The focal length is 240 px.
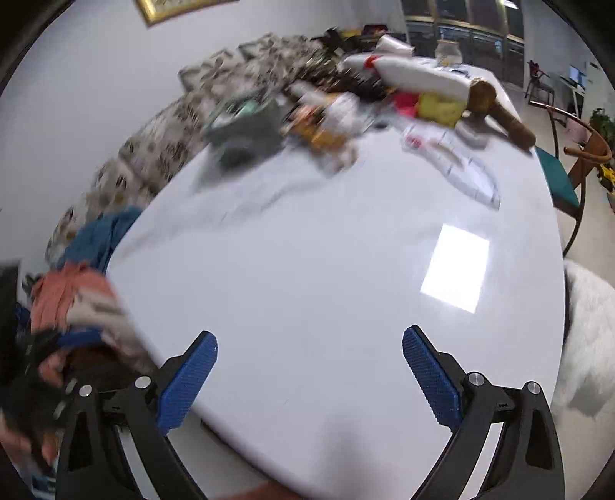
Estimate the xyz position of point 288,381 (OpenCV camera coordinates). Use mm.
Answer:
(-20, 108, 205)

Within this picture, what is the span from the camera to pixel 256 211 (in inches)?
13.79

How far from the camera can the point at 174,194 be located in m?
0.465

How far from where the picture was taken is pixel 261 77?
1486 mm

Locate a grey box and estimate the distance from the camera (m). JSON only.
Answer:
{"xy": [246, 127], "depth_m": 0.352}

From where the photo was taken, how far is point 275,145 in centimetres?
39.4

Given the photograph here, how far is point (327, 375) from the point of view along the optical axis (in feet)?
0.665

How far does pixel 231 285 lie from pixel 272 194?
16.4 centimetres

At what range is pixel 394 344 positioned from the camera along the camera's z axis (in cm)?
20.5

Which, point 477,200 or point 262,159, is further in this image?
point 262,159

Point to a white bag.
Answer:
[415,73]

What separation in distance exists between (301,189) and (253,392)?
285mm

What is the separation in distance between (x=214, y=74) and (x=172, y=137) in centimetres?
65.6

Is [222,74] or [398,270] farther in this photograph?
[222,74]

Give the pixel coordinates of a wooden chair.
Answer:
(569,165)

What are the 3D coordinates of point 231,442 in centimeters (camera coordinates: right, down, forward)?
(-7.7, 17.3, 17.7)

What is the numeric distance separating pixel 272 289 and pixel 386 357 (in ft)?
0.476

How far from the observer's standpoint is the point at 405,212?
286mm

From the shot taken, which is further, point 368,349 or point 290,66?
point 290,66

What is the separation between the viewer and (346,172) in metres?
0.348
